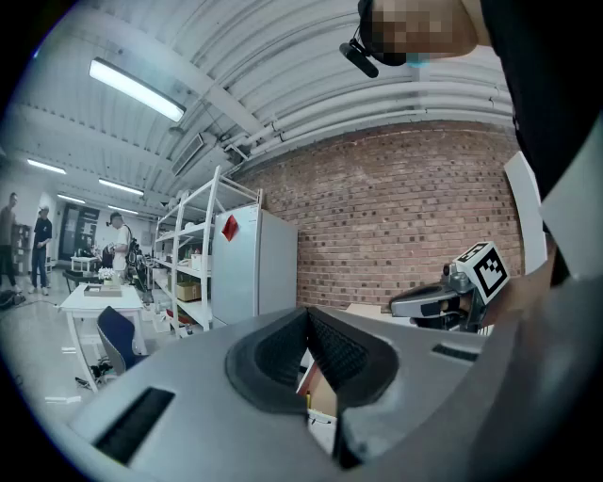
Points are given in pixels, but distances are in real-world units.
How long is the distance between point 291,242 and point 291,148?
1261 mm

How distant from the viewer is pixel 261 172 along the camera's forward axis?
6.022 feet

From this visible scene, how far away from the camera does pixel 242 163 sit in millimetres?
1816

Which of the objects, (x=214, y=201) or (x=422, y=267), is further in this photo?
(x=214, y=201)

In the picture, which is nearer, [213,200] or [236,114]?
[213,200]

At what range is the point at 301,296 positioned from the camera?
1.31m

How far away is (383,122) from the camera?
1.13 metres

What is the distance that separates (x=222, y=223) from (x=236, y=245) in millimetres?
267

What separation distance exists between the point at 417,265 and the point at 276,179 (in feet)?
5.62

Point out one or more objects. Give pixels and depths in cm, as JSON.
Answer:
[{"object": "brick wall", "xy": [405, 217], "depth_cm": 99.5}]

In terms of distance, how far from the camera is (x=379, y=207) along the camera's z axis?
3.613ft

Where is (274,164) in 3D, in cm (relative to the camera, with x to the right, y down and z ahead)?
(-37.7, -99.5, 173.9)

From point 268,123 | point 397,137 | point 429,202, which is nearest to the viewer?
point 429,202

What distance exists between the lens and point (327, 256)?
1.25 meters

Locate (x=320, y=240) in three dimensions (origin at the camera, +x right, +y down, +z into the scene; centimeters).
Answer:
(16.2, 1.2, 130.1)

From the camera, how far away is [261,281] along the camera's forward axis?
87.0 centimetres

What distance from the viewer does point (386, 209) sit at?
3.518 ft

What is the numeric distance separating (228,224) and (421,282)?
1.51 m
